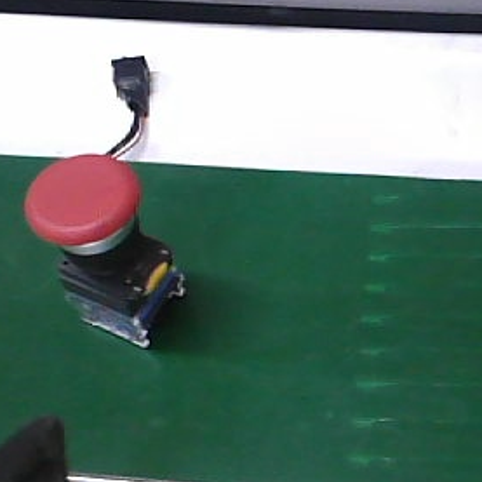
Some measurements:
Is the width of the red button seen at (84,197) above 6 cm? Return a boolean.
False
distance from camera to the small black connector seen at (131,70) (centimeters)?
51.0
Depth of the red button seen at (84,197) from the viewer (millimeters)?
288
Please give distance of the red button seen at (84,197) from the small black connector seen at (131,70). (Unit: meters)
0.240
